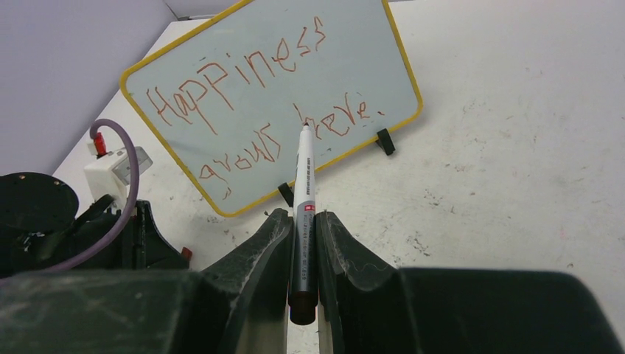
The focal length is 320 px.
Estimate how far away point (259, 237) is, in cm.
10.3
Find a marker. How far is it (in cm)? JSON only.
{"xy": [302, 285], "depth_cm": 10.6}
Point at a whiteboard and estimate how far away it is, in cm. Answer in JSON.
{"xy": [285, 63], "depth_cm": 35.4}
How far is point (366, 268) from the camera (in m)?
0.077
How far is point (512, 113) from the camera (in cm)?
38.7
